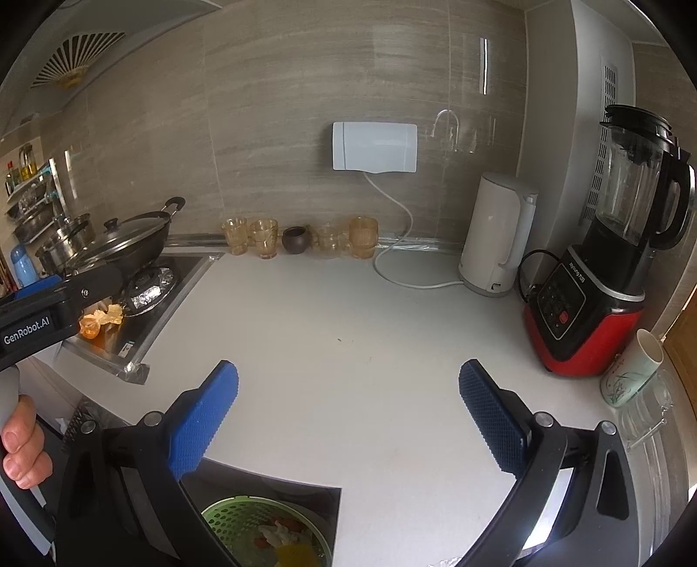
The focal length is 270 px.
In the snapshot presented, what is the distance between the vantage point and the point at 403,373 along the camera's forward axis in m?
0.41

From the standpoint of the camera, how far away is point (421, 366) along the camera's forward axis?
0.41 m

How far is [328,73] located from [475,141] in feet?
1.24

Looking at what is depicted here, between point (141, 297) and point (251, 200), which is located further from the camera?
point (251, 200)

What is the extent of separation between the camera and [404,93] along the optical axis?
0.48 metres

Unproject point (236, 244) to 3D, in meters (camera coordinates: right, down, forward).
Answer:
(-0.309, -0.118, 0.688)

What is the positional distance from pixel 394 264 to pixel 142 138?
85.2 centimetres

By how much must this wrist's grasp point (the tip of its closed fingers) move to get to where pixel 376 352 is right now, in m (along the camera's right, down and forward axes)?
(0.045, 0.072, 0.311)

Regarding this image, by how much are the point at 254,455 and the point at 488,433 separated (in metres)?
0.33

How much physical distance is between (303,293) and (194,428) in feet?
1.64

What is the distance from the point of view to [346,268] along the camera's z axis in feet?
2.10

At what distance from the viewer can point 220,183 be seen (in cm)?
64.5

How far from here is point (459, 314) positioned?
508mm

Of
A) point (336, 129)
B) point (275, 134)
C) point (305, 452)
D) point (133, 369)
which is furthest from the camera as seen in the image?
point (275, 134)

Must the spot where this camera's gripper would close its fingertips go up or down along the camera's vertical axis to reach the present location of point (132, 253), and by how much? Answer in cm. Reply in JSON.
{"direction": "up", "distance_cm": 11.0}

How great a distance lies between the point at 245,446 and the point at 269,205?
0.58m

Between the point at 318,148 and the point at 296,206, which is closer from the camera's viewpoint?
the point at 318,148

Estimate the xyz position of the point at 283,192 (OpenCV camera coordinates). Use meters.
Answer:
(-0.169, -0.247, 0.653)

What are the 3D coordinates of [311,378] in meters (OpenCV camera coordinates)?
(-0.058, 0.142, 0.400)

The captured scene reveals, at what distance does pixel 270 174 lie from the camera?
0.62 meters

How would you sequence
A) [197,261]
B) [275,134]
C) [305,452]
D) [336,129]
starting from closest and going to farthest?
1. [305,452]
2. [336,129]
3. [275,134]
4. [197,261]

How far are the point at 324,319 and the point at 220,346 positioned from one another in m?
0.20

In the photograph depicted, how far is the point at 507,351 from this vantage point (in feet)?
1.39

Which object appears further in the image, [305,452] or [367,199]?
[367,199]

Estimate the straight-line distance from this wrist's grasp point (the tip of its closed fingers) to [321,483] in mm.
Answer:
252

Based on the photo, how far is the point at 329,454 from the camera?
0.30 metres

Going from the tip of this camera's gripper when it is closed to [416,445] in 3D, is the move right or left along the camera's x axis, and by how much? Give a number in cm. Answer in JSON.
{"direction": "right", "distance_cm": 9.1}
